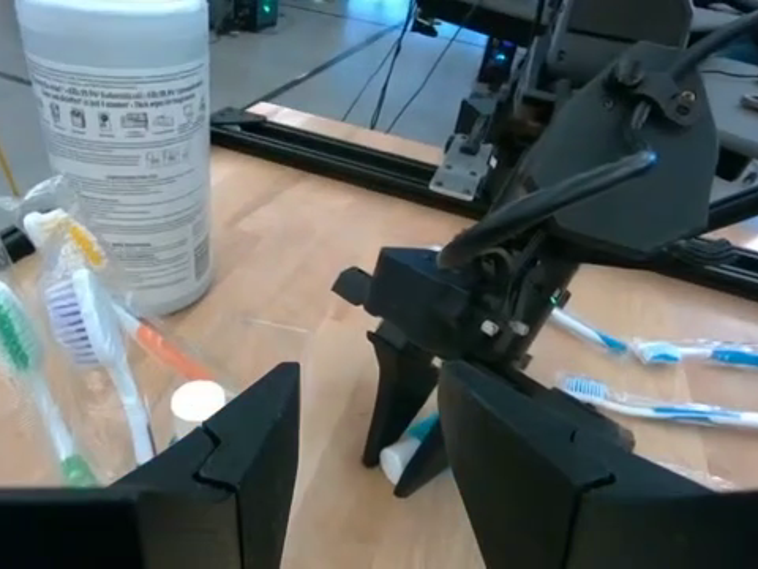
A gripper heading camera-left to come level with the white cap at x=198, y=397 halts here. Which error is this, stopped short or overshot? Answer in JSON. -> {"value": "stopped short"}
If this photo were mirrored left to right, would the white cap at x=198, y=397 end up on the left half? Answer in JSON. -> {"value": "no"}
